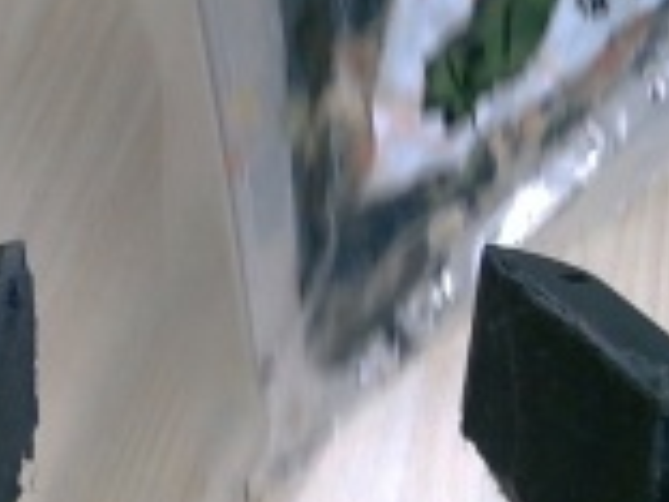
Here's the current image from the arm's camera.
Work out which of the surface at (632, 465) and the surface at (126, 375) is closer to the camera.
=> the surface at (632, 465)
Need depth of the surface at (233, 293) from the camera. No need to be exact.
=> 21 centimetres
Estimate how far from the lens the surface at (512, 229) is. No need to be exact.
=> 24 centimetres
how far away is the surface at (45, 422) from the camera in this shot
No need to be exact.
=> 17 centimetres
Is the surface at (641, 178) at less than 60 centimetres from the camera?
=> yes
